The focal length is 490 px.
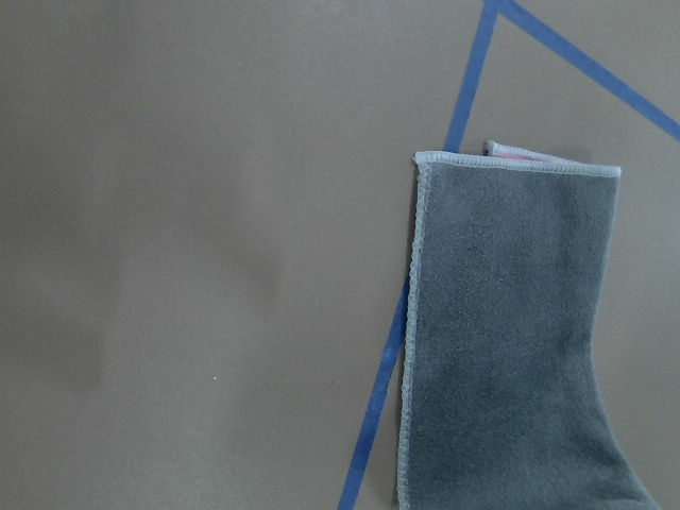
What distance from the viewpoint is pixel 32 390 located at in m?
0.177

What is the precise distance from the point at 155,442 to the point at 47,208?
3.95 inches

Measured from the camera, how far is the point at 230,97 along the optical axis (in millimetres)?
194

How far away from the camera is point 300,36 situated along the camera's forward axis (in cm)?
20.4

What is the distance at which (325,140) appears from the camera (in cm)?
21.6

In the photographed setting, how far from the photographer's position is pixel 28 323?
17.3cm

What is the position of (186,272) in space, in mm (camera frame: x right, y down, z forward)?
(-61, 6, 196)

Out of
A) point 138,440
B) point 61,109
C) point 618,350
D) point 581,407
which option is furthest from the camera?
point 618,350

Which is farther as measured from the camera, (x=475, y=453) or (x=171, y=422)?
(x=475, y=453)

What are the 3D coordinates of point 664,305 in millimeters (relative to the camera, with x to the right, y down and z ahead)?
(239, 36, 361)

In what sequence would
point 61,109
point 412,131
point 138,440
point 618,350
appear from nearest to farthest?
point 61,109 < point 138,440 < point 412,131 < point 618,350

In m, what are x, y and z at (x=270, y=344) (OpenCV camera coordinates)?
(-0.031, 0.039, 0.218)

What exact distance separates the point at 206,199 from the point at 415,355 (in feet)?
0.428

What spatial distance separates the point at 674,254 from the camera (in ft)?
1.173

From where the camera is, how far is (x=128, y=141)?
0.180m

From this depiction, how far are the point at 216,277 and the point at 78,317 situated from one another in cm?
5.2

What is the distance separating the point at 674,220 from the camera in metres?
0.351

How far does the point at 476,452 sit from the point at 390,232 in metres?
0.138

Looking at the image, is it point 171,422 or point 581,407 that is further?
point 581,407

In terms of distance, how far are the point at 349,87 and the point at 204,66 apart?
6.3 centimetres

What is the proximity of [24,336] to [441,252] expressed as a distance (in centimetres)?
18.2

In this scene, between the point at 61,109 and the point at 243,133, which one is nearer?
the point at 61,109

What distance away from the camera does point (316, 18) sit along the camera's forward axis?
0.675 feet
